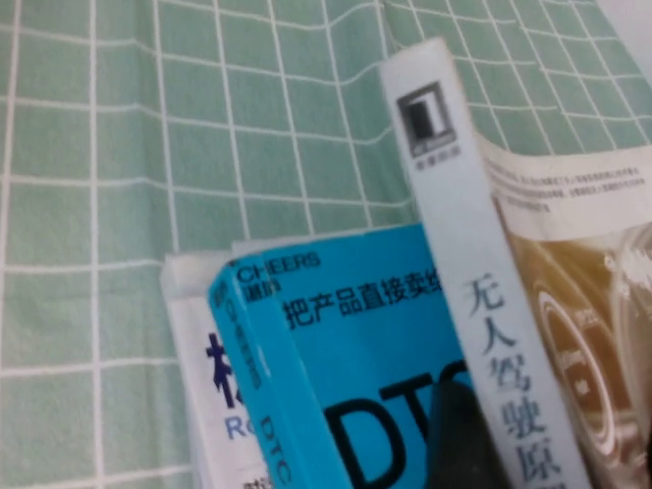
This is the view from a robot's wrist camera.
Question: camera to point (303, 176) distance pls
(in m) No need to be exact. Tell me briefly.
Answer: 0.30 m, roughly.

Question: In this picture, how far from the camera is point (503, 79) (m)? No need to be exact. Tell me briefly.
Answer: The camera is 0.40 m from point (503, 79).

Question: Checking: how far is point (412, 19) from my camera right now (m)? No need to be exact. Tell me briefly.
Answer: Estimated at 0.40 m.

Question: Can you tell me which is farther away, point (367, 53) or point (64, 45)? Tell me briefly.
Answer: Point (367, 53) is the farther one.

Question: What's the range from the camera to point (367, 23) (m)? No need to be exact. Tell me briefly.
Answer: It's roughly 0.37 m from the lens.

